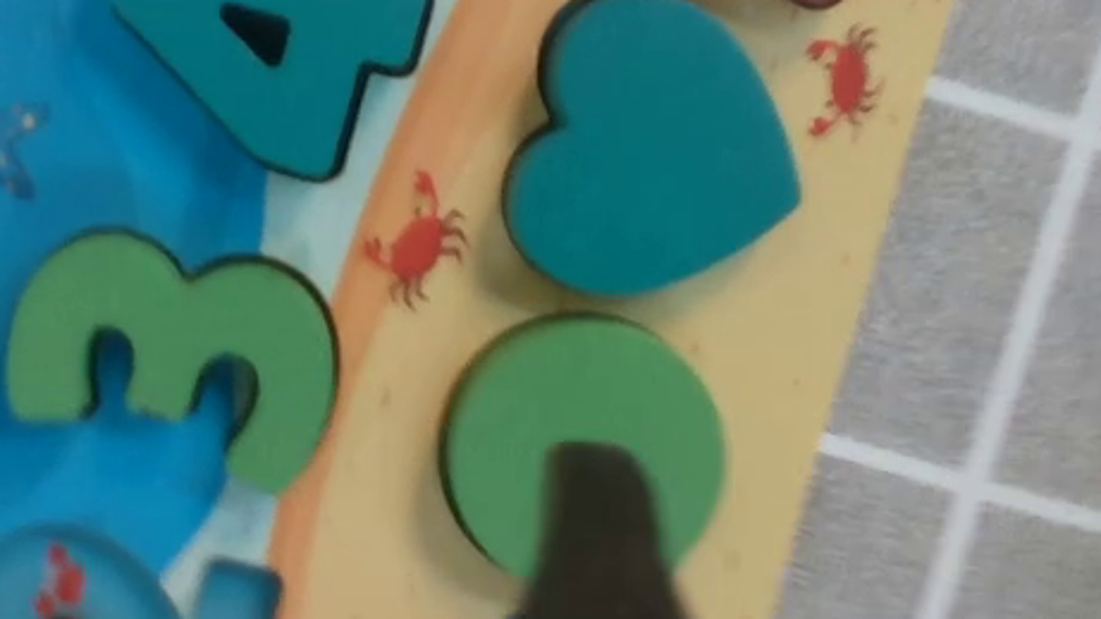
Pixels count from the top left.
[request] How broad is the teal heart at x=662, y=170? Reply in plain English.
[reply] roughly 1.3 inches
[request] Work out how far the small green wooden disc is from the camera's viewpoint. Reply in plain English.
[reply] Depth: 6.8 inches.
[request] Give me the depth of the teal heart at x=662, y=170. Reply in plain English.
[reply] Roughly 6.7 inches.
